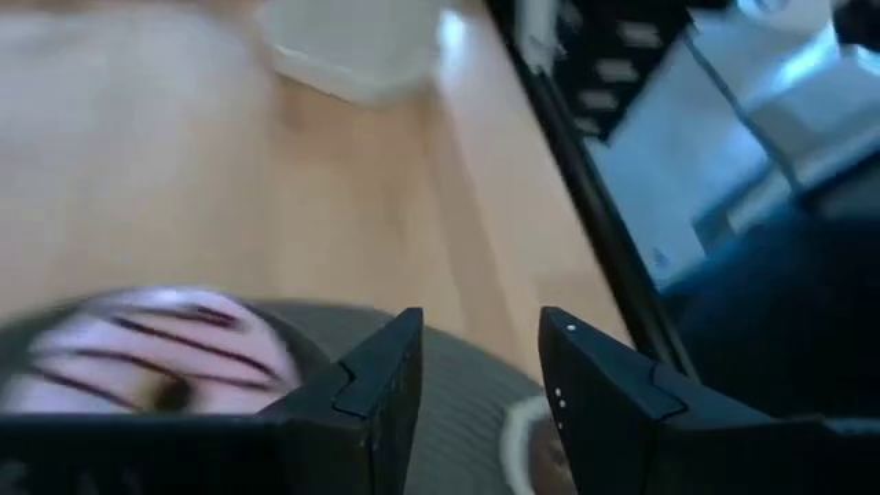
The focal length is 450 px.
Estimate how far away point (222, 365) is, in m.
0.161
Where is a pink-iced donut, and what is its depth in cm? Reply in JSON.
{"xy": [162, 349], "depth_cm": 15.5}
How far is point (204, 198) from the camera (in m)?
0.242
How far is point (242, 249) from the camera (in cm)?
23.0
